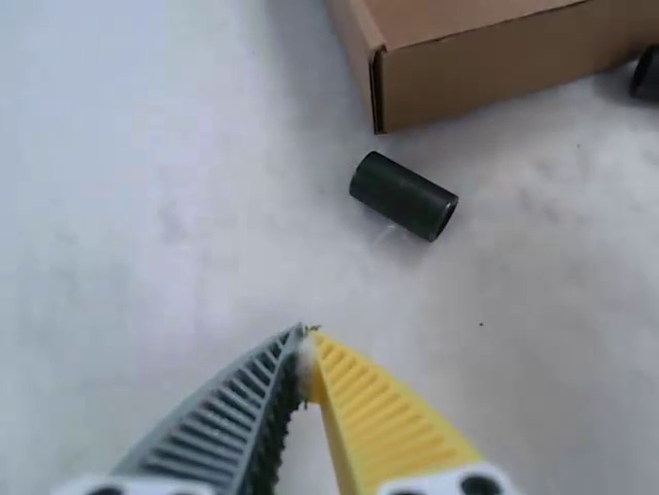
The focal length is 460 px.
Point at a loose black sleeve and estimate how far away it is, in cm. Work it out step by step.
Position in the image: (402, 196)
Edges: (356, 169), (447, 221)
Size in pixels = √((447 - 356)² + (221 - 169)²) = 105 px
Real size ≈ 3.8 cm
Distance = focal length · real size / size in pixels = 460 · 3.8 / 105 = 16.6 cm
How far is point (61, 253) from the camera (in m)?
0.198
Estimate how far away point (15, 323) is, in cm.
19.0
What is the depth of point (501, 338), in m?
0.155
